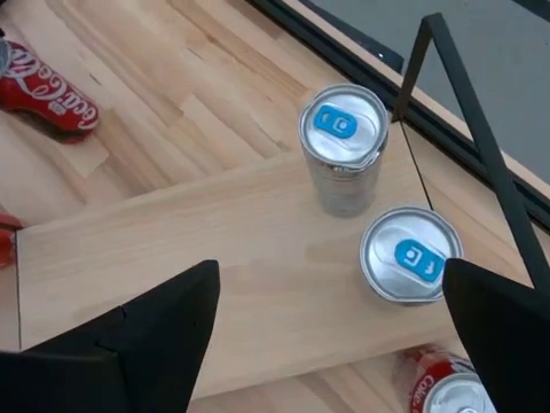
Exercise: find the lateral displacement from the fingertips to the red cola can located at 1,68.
left by 27.9 centimeters
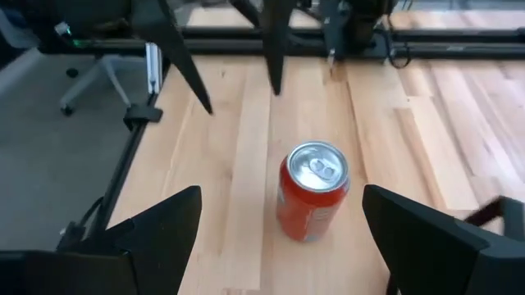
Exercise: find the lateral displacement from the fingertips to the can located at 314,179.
right by 3.5 centimeters
